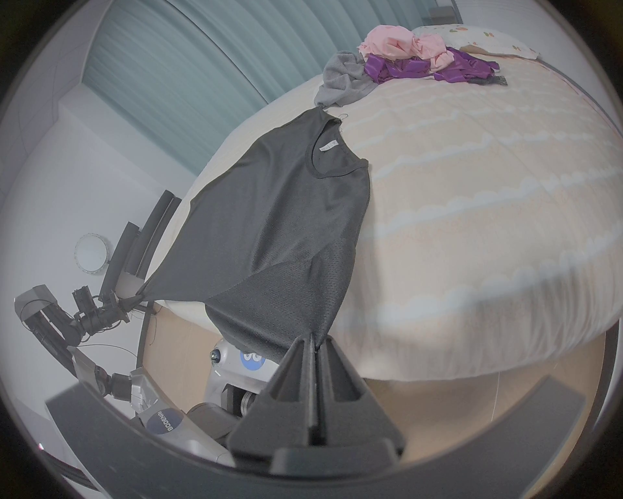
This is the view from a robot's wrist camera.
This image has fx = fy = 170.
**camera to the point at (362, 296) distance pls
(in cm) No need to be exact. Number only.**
13

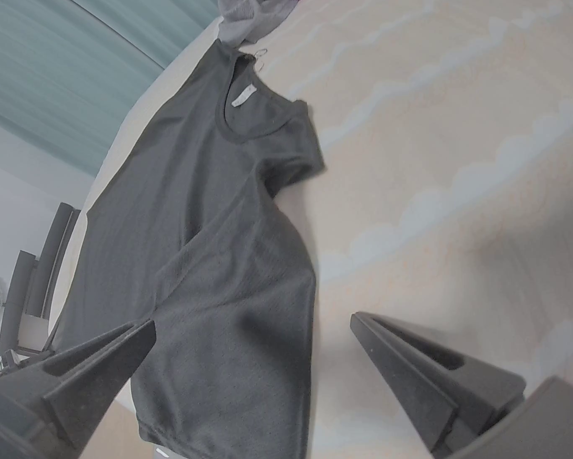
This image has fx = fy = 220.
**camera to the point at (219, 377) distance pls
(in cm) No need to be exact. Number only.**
11

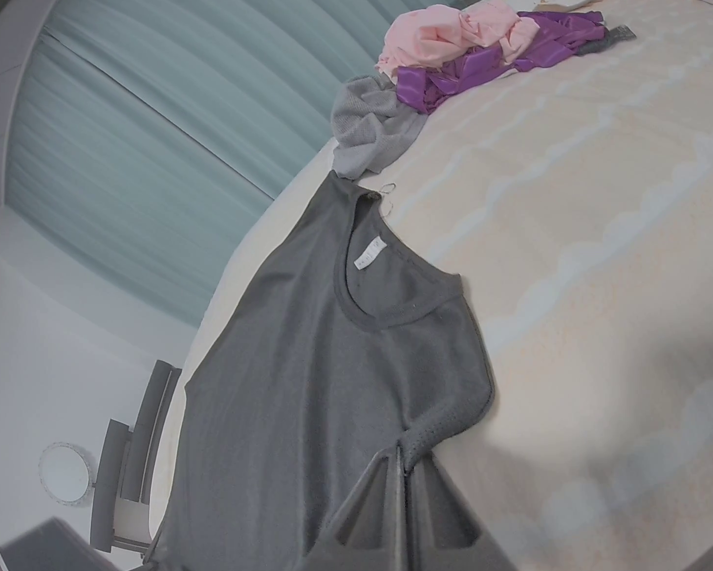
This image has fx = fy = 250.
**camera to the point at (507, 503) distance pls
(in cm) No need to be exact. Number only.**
6

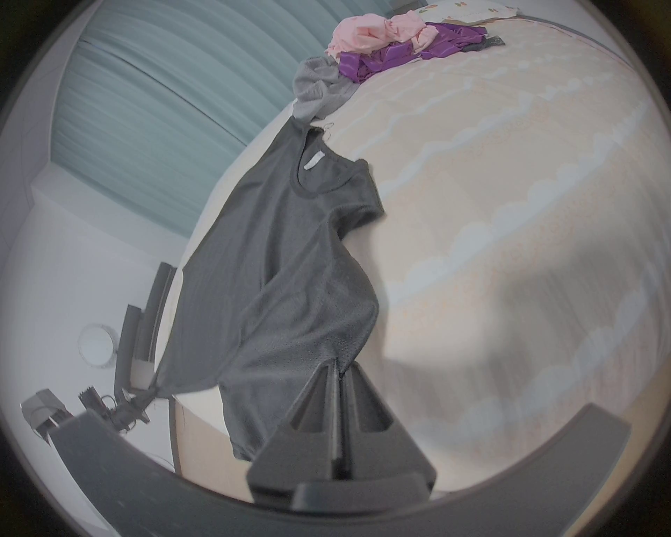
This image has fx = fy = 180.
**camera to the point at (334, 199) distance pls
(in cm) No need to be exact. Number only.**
16

